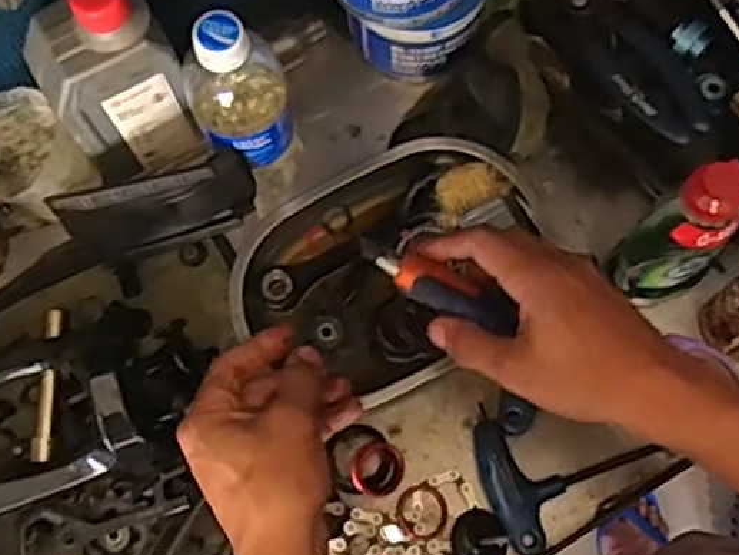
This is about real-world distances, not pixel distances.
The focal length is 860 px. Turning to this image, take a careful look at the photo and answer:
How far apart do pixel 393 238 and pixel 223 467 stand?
23.1cm

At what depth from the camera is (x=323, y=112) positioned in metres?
0.650

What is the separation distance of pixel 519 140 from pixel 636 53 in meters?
0.102

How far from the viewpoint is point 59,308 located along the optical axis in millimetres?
596

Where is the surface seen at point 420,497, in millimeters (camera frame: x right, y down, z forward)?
(34, 142, 562)

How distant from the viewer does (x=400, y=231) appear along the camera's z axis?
24.14 inches

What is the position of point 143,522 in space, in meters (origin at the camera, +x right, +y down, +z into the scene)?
(-0.143, 0.155, 0.554)

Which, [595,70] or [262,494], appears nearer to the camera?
[262,494]

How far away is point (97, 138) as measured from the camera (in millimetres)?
549

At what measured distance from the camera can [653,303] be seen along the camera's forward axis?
58.5 centimetres

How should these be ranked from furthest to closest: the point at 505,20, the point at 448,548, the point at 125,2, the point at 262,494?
the point at 505,20, the point at 448,548, the point at 125,2, the point at 262,494

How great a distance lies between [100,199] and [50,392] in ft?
0.439

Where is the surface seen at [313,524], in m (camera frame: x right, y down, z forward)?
(-0.028, 0.125, 0.440)

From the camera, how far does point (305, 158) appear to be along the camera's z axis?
641 millimetres

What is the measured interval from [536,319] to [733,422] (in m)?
0.107

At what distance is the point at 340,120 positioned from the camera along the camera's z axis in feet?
2.123

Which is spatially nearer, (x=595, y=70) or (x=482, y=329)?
(x=482, y=329)

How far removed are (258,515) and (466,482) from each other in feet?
0.581

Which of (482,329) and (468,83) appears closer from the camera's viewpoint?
(482,329)

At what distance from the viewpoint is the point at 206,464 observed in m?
0.454

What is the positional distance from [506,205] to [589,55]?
12.7cm

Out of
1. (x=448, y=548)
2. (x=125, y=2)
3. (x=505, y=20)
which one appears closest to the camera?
(x=125, y=2)

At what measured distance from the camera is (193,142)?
60.3cm
